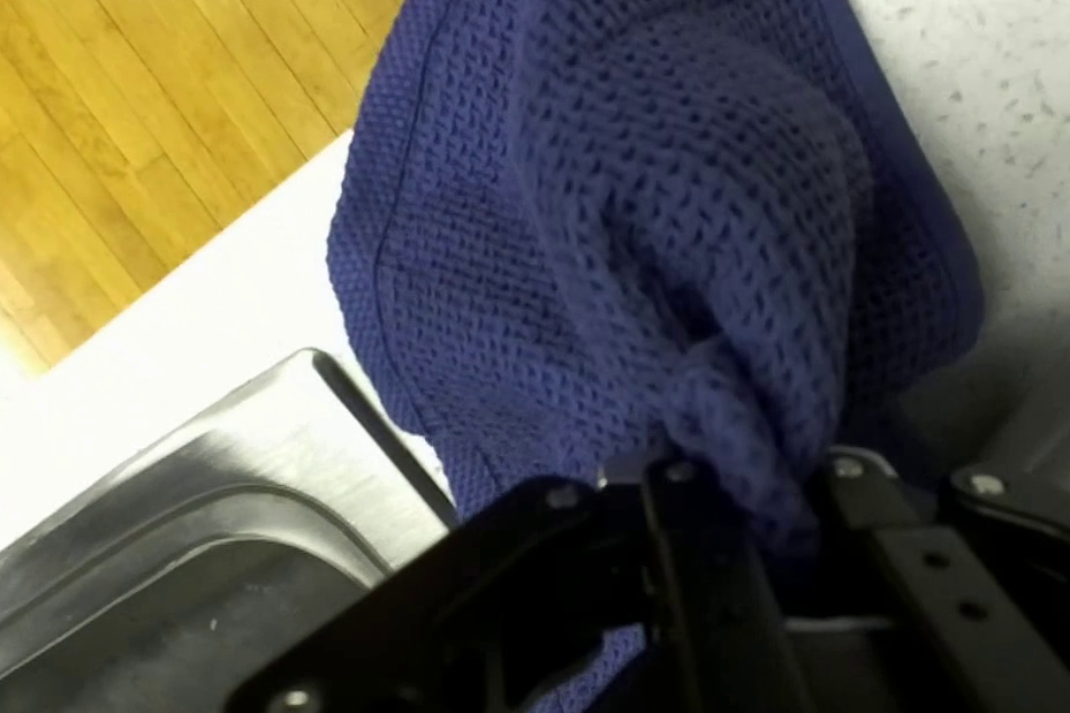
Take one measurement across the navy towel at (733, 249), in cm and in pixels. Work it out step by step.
Real size ≈ 15.5 cm
Endpoints: (329, 249), (969, 249)
Size in the image = 969 − 329 = 640 px
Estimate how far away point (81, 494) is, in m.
0.299
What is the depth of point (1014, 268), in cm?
21.6
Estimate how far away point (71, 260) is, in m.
1.270
